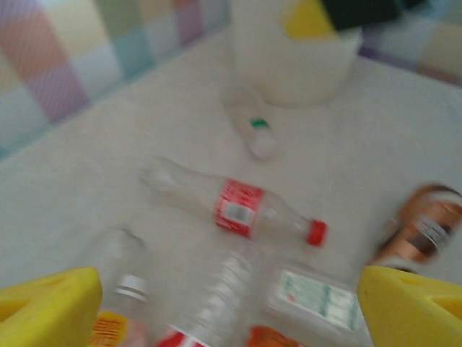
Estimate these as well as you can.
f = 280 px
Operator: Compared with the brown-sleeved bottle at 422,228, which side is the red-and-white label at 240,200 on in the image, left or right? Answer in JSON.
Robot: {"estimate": "left"}
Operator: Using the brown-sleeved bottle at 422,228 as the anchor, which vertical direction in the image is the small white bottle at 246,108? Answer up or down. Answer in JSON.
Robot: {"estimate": "up"}
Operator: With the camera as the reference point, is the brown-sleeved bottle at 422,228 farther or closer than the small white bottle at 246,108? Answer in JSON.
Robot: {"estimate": "closer"}
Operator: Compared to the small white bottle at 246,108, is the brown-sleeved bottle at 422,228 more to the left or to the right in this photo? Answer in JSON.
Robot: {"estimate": "right"}
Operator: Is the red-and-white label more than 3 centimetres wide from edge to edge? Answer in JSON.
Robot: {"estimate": true}
